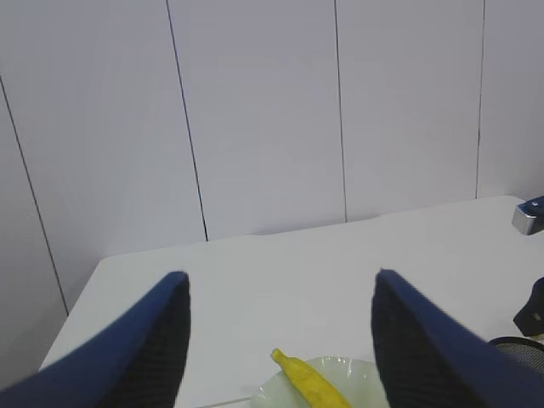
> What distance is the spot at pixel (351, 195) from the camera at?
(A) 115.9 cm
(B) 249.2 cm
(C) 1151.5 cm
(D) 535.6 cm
(A) 115.9 cm
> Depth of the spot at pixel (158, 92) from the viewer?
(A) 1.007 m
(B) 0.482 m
(A) 1.007 m
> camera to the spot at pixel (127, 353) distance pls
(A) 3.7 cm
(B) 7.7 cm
(B) 7.7 cm
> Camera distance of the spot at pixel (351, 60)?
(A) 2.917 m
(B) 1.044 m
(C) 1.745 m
(B) 1.044 m
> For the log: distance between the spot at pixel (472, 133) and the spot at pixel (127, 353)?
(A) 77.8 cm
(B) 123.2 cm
(B) 123.2 cm
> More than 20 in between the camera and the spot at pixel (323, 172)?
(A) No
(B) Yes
(B) Yes
